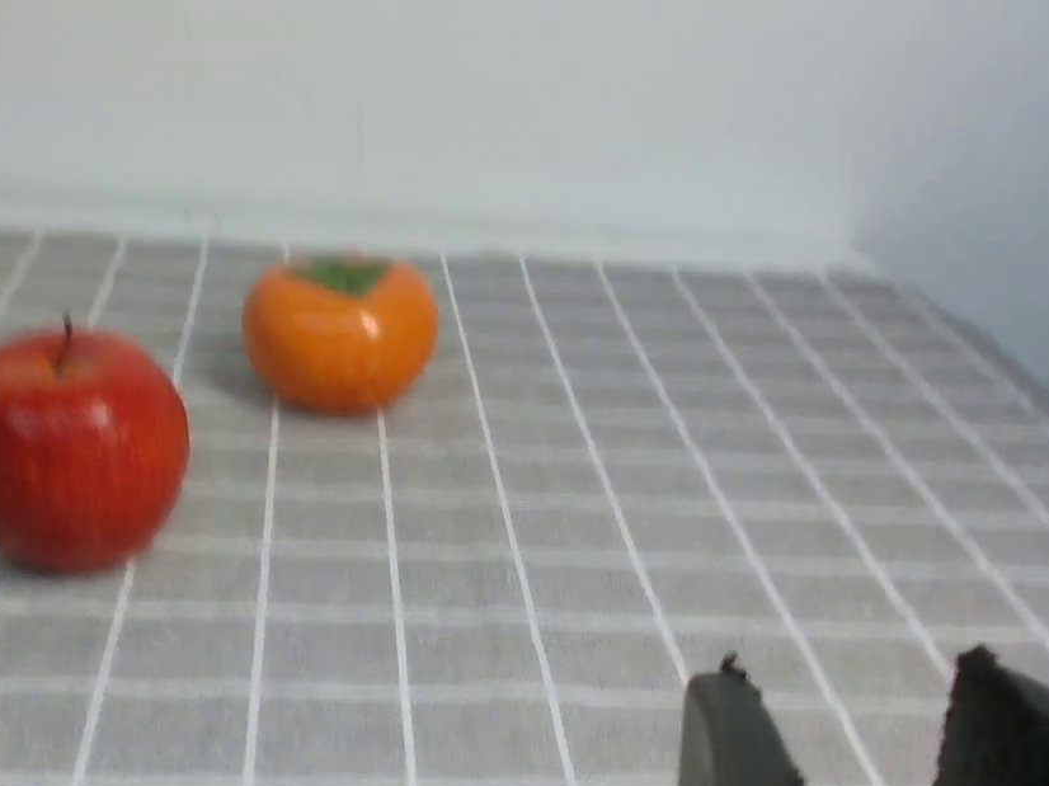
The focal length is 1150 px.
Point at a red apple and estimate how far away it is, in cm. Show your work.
Pixel: (69, 429)
Edge pixels: (29, 568), (102, 331)
Apparent span = sqrt((102 - 29)**2 + (568 - 331)**2) = 248 px
Real span ~ 8.6 cm
Distance = focal length * real span / apparent span = 1150 * 8.6 / 248 = 39.9 cm
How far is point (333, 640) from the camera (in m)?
0.389
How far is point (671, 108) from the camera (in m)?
0.717
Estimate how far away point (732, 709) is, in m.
0.101
